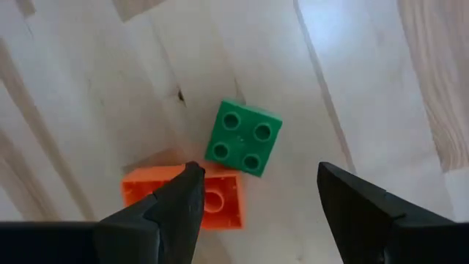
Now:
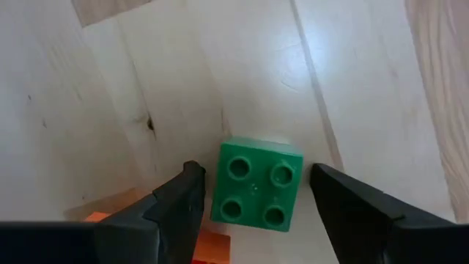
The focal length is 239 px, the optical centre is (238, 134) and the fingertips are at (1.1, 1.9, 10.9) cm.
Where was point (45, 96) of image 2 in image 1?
[100, 79]
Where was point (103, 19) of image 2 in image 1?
[138, 14]
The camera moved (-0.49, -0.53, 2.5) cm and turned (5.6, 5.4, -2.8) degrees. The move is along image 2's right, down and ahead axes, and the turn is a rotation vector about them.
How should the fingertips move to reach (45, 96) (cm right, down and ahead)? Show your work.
Match in image 1: (100, 79)
Lens distortion: small
With the camera's turn undone = (100, 79) rotated by (-5.6, -5.4, 2.8) degrees = (74, 93)
Disparity in x = 74 - 45 = 29 px
Pixels from centre = 74 - 238 = -164 px
Depth = (focal length * move right - pixels from centre * move ahead) / disparity = (239 * (-0.49) - (-164) * 2.5) / 29 = (-117.11 - (-410)) / 29 = 292.89 / 29 = 10.1 cm
Right of the camera = (x - centre x) * depth / focal length = (45 - 238) * 10.1 / 239 = -8.2 cm
Down from the camera = (y - centre y) * depth / focal length = (96 - 134) * 10.1 / 239 = -1.6 cm
Offset = (right, down, depth) - fingertips = (-8.2, -1.6, 10.1) - (1.1, 1.9, 10.9) = (-9.3, -3.5, -0.8) cm
If I closed now, would that point be between the fingertips? no
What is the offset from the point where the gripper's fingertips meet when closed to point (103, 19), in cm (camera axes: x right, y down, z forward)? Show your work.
Match in image 1: (138, 14)
Lens distortion: small
With the camera's turn undone = (138, 14) rotated by (-5.6, -5.4, 2.8) degrees = (121, 32)
Disparity in x = 121 - 103 = 18 px
Pixels from centre = 121 - 238 = -117 px
Depth = (focal length * move right - pixels from centre * move ahead) / disparity = (239 * (-0.49) - (-117) * 2.5) / 18 = (-117.11 - (-292.5)) / 18 = 175.39 / 18 = 9.7 cm
Right of the camera = (x - centre x) * depth / focal length = (103 - 238) * 9.7 / 239 = -5.5 cm
Down from the camera = (y - centre y) * depth / focal length = (19 - 134) * 9.7 / 239 = -4.7 cm
Offset = (right, down, depth) - fingertips = (-5.5, -4.7, 9.7) - (1.1, 1.9, 10.9) = (-6.6, -6.6, -1.2) cm
If I closed now, would that point be between the fingertips? no
